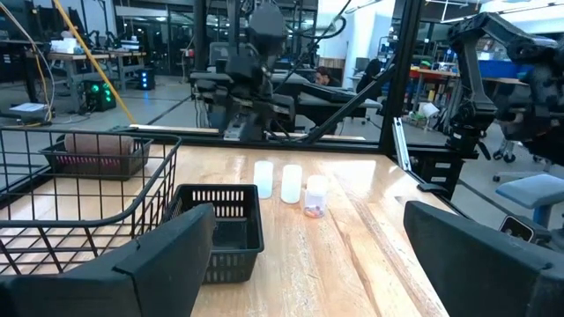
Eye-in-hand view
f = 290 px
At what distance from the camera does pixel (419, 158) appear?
31.6 inches from the camera.
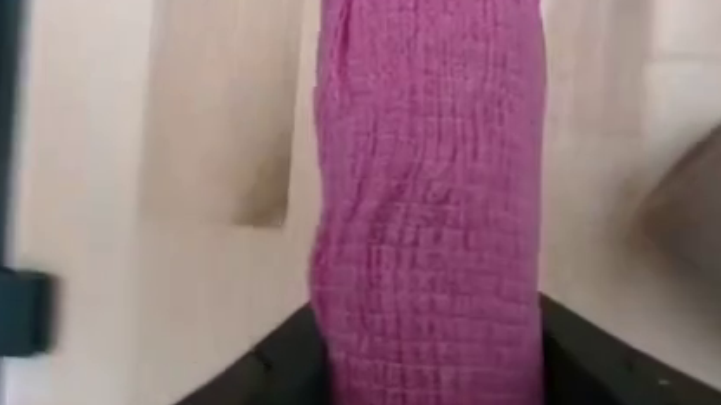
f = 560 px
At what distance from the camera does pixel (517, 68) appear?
3.2 inches from the camera.
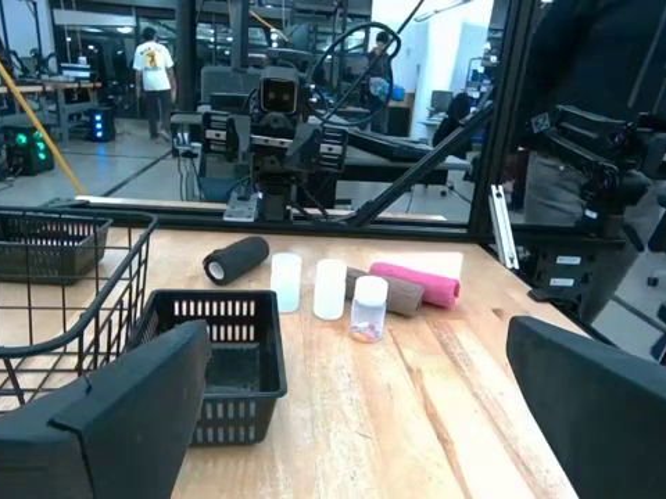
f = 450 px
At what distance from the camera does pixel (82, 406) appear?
2.5 inches from the camera.
